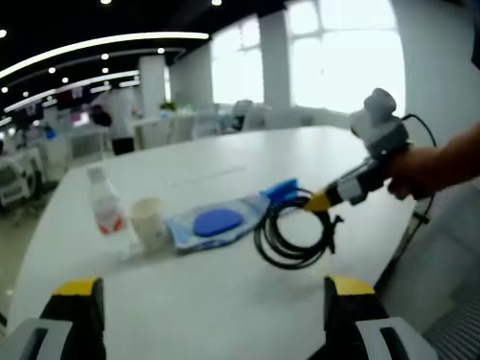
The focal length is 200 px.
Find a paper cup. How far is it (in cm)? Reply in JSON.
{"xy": [144, 214], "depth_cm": 33.0}
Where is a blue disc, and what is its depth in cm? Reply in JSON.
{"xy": [217, 221], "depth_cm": 41.9}
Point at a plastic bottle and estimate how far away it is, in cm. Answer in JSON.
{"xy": [105, 205], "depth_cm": 29.3}
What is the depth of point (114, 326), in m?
0.214
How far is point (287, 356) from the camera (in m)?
0.170
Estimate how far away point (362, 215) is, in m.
0.403
